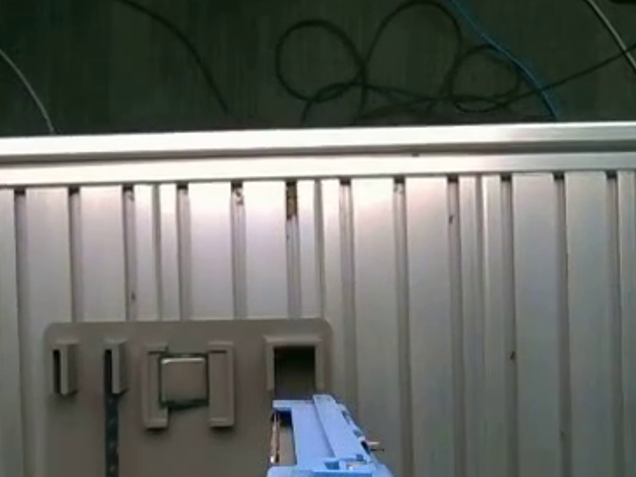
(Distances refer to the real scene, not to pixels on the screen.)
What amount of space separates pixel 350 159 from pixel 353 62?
0.924 m

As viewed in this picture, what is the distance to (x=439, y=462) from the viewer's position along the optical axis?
50.4cm

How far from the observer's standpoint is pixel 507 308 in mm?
522

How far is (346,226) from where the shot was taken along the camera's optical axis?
522 millimetres

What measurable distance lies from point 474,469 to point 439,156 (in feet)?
0.768

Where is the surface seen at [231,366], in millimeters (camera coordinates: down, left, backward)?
(92, 62, -489)

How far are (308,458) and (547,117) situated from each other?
4.518 ft

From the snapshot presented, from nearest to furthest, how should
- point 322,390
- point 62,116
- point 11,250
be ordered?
point 322,390 → point 11,250 → point 62,116

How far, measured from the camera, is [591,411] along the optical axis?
516mm

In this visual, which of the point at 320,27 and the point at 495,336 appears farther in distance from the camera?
the point at 320,27

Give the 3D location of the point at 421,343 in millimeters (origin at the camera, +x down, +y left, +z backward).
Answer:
(78, -77, -514)

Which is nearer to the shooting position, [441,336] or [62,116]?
[441,336]

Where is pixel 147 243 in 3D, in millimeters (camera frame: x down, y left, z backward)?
(4, 126, -508)

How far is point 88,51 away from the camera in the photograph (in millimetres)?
1375

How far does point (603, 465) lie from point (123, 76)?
1.153 metres

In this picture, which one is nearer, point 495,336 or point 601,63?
point 495,336

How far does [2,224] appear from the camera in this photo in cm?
50.2

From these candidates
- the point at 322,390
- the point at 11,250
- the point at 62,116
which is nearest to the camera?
the point at 322,390

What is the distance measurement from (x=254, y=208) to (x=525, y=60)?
3.500 feet

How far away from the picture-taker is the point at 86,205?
0.508m

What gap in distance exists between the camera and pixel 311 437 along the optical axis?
17.2 cm

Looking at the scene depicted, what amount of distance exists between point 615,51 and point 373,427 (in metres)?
1.198

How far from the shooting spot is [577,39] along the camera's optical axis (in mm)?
1439
